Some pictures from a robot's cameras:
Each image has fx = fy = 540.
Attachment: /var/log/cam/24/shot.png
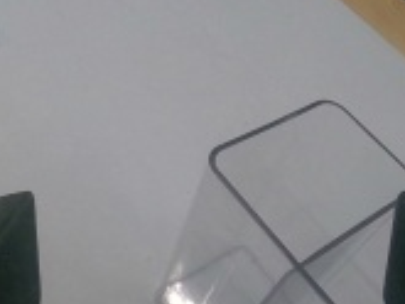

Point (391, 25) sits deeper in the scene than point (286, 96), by 0.12 metres.
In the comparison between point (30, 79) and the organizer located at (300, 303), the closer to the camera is the organizer located at (300, 303).
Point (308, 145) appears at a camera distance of 0.20 metres.
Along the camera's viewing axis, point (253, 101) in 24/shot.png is 0.34 metres out.
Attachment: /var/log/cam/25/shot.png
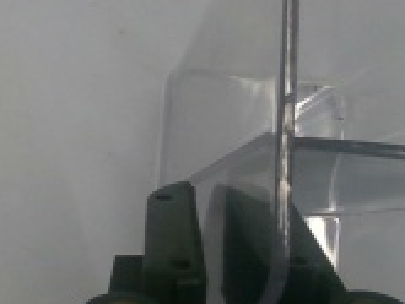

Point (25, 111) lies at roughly 0.16 metres from the camera.
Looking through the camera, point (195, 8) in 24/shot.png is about 0.39 metres away.
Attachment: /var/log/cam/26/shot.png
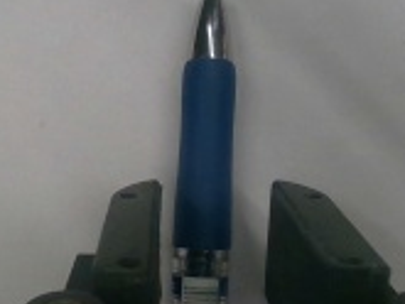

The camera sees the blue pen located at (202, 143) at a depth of 0.11 metres.
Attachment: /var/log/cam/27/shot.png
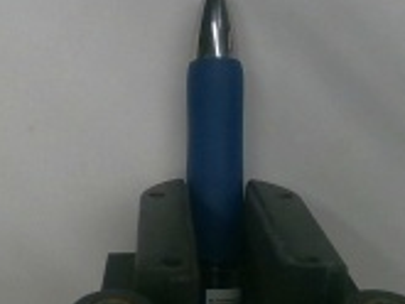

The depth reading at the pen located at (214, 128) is 0.09 metres.
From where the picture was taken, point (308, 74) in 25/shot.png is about 0.19 metres away.
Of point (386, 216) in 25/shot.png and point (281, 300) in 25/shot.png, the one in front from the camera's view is point (281, 300) in 25/shot.png.
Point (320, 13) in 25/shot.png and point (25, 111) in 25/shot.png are 0.11 metres apart.
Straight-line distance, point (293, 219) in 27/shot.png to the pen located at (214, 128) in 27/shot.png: 0.02 metres.
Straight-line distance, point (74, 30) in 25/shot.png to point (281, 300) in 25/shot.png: 0.12 metres.
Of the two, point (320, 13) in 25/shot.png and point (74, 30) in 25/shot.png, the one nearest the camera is point (74, 30) in 25/shot.png.
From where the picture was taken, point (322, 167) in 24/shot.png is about 0.21 metres away.
